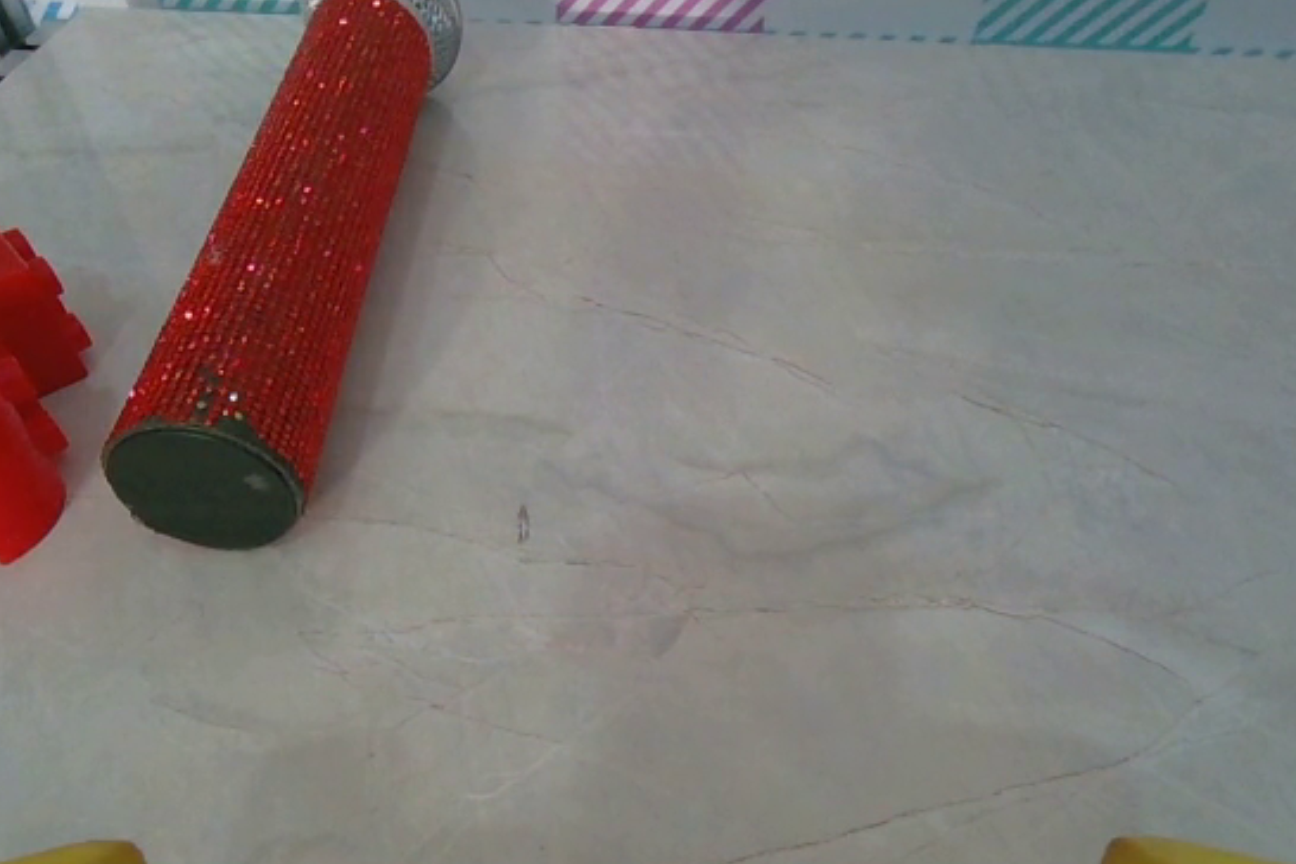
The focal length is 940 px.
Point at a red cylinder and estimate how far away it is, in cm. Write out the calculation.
Location: (286, 269)
Edges: (214, 222), (371, 276)
Size in pixels = √((371 - 214)² + (276 - 222)²) = 166 px
Actual size ≈ 3.7 cm
Depth = focal length · actual size / size in pixels = 940 · 3.7 / 166 = 21.0 cm
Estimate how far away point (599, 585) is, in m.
0.19
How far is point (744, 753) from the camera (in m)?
0.17
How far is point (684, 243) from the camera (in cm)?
27.2
